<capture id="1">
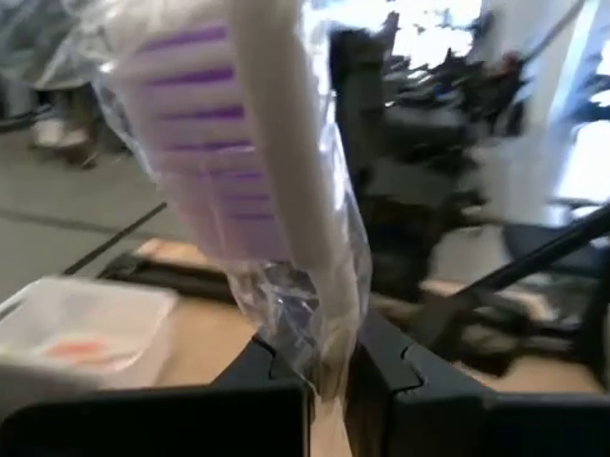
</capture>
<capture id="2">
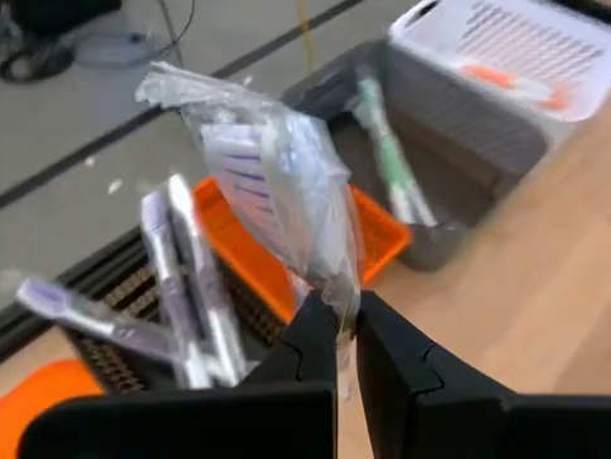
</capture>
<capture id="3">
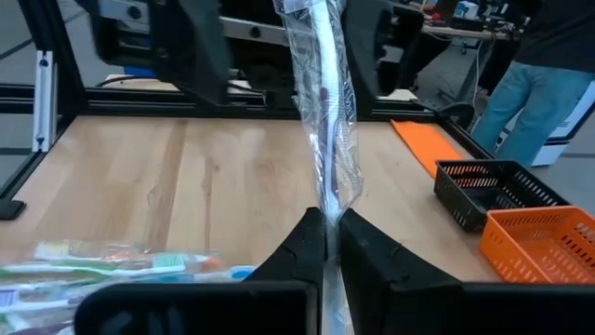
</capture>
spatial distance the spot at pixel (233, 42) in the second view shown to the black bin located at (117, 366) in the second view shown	1.984 meters.
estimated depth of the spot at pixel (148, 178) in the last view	0.414 meters.
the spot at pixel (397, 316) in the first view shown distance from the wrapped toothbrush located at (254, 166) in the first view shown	0.234 meters.
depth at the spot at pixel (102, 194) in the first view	3.370 meters.
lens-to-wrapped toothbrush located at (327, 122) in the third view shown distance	0.107 meters.
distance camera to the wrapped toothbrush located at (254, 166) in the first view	0.064 meters.
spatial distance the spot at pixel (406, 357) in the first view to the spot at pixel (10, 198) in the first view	3.919 meters.
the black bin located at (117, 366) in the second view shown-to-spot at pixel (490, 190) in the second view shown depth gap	0.112 meters.
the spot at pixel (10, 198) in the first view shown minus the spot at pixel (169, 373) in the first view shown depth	2.664 meters.
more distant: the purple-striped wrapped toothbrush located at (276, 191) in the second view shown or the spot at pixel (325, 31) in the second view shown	The spot at pixel (325, 31) in the second view shown.
